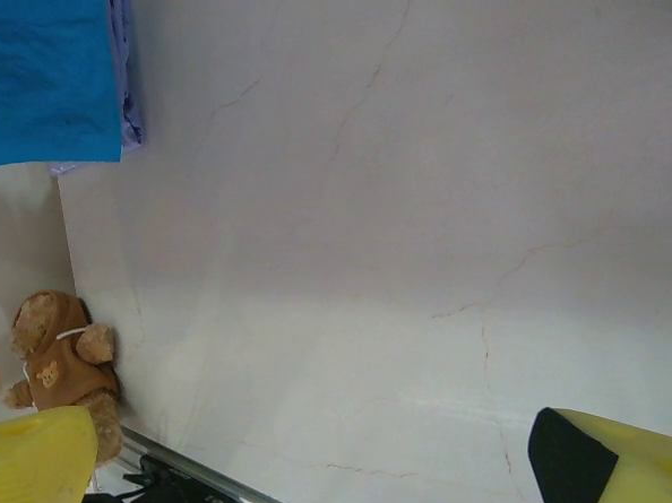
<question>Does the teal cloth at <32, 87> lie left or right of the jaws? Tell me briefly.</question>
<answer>Hmm, left.</answer>
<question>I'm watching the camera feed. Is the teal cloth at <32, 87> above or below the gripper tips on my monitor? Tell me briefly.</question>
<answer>In the 2D image, the teal cloth at <32, 87> is above the gripper tips.</answer>
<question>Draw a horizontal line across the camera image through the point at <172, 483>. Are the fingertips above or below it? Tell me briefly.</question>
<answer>The fingertips appear above the point at <172, 483> in the camera image.</answer>
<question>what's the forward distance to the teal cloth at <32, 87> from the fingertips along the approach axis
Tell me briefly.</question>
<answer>Around 36.5 cm to go.</answer>
